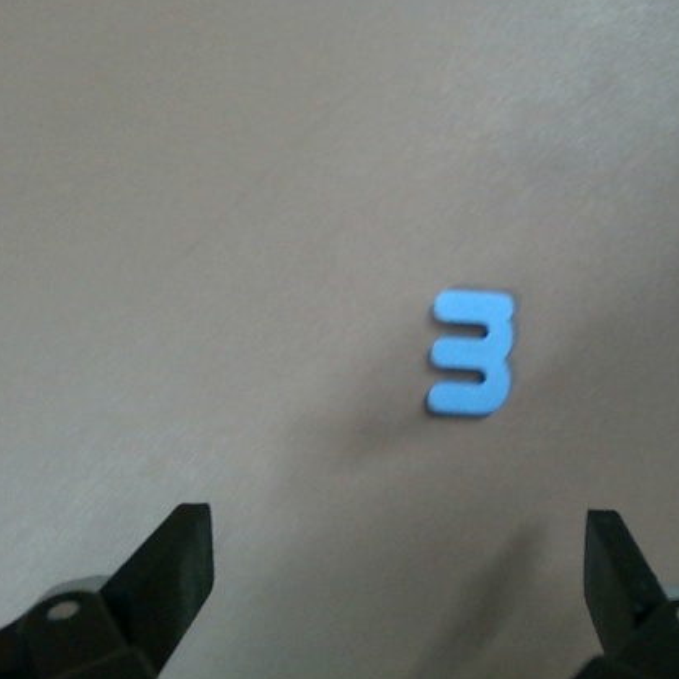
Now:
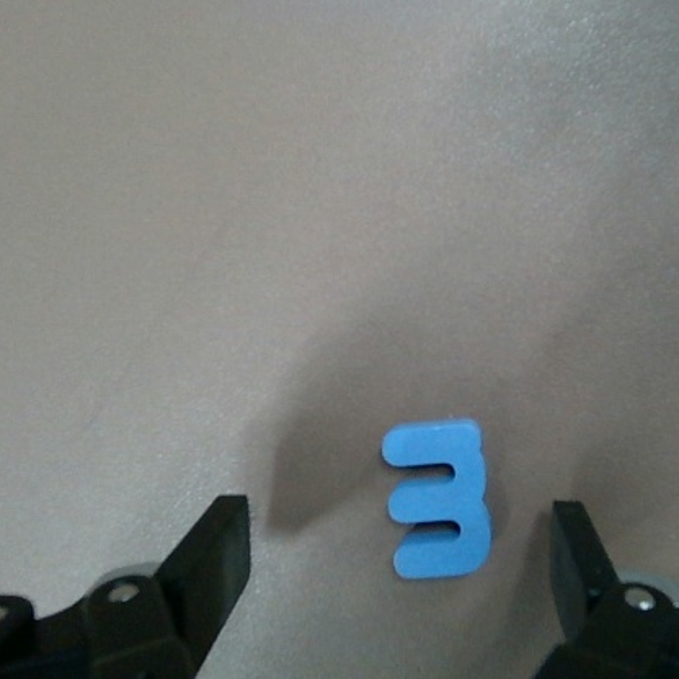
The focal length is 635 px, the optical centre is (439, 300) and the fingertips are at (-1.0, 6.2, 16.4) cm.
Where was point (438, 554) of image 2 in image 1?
[465, 394]
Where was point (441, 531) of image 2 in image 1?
[470, 377]
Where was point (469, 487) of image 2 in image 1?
[497, 345]
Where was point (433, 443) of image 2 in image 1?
[473, 307]
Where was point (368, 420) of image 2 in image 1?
[423, 281]
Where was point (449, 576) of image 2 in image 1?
[472, 414]
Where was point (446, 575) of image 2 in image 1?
[469, 412]
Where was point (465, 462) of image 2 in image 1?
[498, 326]
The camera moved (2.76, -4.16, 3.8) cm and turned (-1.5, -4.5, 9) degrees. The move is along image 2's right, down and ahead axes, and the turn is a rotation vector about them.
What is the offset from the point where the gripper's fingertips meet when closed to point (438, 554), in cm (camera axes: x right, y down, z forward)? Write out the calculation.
Match in image 1: (465, 394)
Lens distortion: small
With the camera's turn undone = (465, 394) rotated by (1.5, 4.5, -9) degrees = (528, 369)
Disparity in y = 369 − 554 = -185 px
Pixels from centre = 369 − 300 = 69 px
Depth = (focal length × move down − pixels from centre × move ahead) ÷ disparity = (635 × (-4.16) − 69 × 3.8) ÷ (-185) = (-2641.6 − 262.2) ÷ (-185) = -2903.8 ÷ (-185) = 15.7 cm
Right of the camera = (x − centre x) × depth ÷ focal length = (438 − 439) × 15.7 ÷ 635 = 0.0 cm
Down from the camera = (y − centre y) × depth ÷ focal length = (554 − 300) × 15.7 ÷ 635 = 6.3 cm
Offset = (right, down, depth) − fingertips = (0.0, 6.3, 15.7) − (-1.0, 6.2, 16.4) = (1.0, 0.1, -0.7) cm
Between the fingers? yes
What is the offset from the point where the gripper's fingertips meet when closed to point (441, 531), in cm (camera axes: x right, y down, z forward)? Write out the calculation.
Match in image 1: (470, 377)
Lens distortion: small
With the camera's turn undone = (470, 377) rotated by (1.5, 4.5, -9) degrees = (530, 351)
Disparity in y = 351 − 531 = -180 px
Pixels from centre = 351 − 300 = 51 px
Depth = (focal length × move down − pixels from centre × move ahead) ÷ disparity = (635 × (-4.16) − 51 × 3.8) ÷ (-180) = (-2641.6 − 193.8) ÷ (-180) = -2835.4 ÷ (-180) = 15.8 cm
Right of the camera = (x − centre x) × depth ÷ focal length = (441 − 439) × 15.8 ÷ 635 = 0.0 cm
Down from the camera = (y − centre y) × depth ÷ focal length = (531 − 300) × 15.8 ÷ 635 = 5.7 cm
Offset = (right, down, depth) − fingertips = (0.0, 5.7, 15.8) − (-1.0, 6.2, 16.4) = (1.0, -0.5, -0.6) cm
Between the fingers? yes
